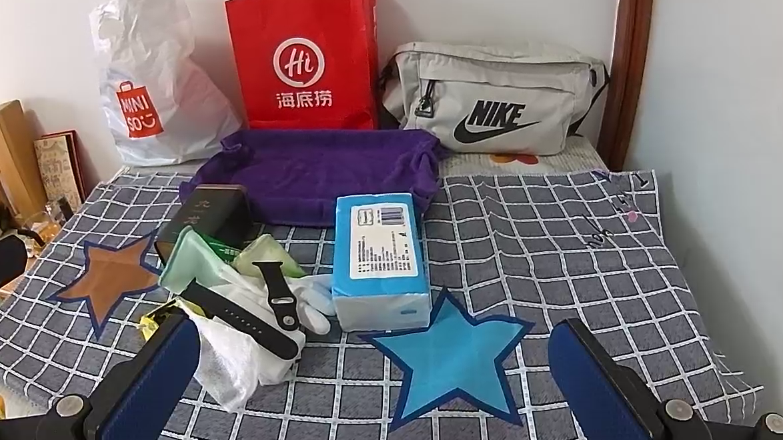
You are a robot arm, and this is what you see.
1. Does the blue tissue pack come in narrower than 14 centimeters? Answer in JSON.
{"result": true}
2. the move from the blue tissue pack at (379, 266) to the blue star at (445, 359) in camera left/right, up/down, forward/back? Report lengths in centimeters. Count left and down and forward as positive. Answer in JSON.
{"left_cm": -6.2, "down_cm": 8.5, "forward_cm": -3.2}
